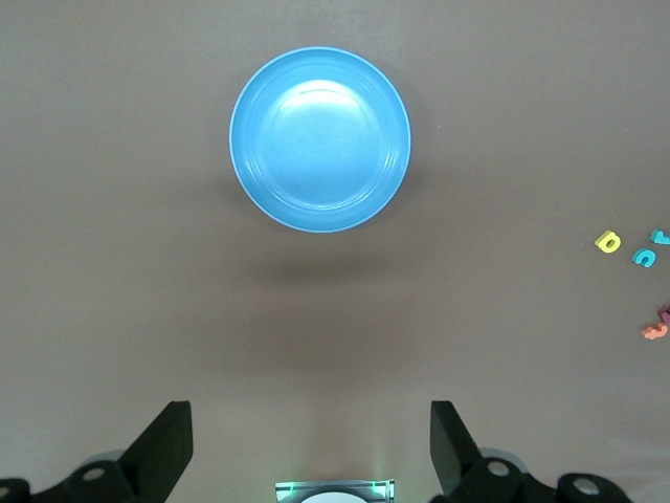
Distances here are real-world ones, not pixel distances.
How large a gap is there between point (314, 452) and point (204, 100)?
1.721ft

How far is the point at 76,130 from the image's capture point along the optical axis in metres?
0.450

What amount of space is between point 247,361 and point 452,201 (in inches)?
13.69

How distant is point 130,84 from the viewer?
1.429 ft

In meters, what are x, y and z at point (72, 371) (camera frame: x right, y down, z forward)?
(-0.372, 0.162, 0.564)

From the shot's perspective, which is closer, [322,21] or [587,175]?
[322,21]

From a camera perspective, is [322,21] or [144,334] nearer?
[322,21]

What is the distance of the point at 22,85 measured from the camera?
433 mm

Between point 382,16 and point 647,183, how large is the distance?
0.377 m

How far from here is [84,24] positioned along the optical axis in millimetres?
415

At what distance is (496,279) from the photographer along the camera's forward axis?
1.745ft

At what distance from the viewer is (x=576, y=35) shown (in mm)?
432

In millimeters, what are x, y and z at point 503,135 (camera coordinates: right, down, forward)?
(190, -139, 467)

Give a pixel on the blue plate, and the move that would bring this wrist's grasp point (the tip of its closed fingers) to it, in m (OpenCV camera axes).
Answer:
(321, 139), offset (-0.008, -0.194, 0.294)

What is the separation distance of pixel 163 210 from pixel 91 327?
20.1cm

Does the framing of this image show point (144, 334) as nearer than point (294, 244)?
No

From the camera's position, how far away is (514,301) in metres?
0.545

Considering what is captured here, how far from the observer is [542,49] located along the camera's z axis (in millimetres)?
436
